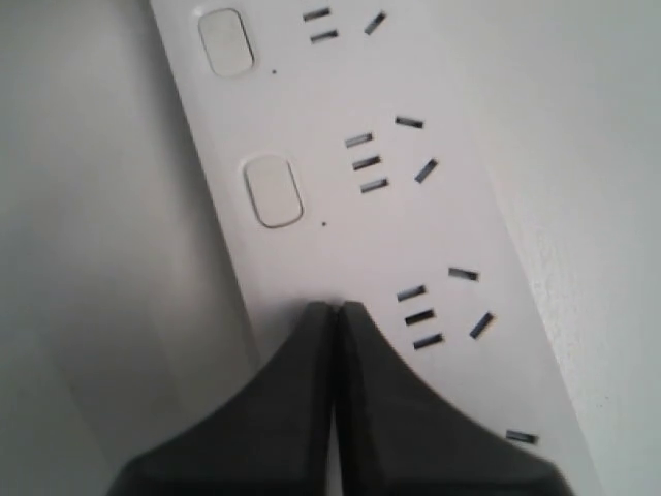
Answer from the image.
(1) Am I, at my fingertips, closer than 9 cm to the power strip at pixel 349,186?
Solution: Yes.
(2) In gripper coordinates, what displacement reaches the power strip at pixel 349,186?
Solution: 0.4 cm to the right; 3.8 cm up; 2.3 cm forward.
